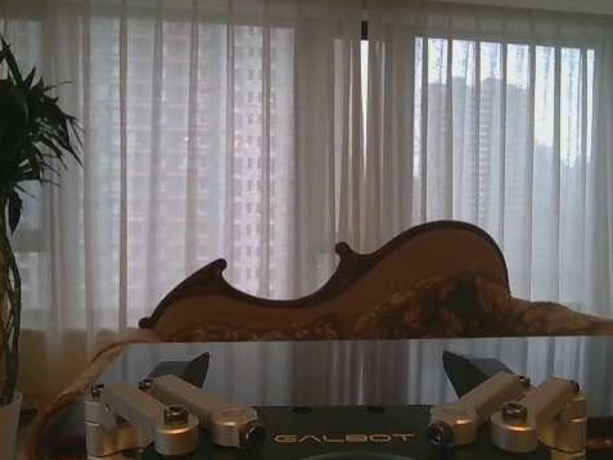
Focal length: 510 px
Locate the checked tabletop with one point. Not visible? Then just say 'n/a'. n/a
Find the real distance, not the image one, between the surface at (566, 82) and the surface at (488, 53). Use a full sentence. The straight-line distance between the surface at (566, 82) and the surface at (488, 53) is 0.53 meters.
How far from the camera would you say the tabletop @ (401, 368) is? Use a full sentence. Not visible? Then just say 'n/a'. The range from the camera to the tabletop @ (401, 368) is 0.82 meters.
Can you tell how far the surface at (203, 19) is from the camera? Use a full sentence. Seen from the camera, the surface at (203, 19) lies at a depth of 2.77 meters.
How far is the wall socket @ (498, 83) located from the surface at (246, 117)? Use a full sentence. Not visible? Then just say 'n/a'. n/a
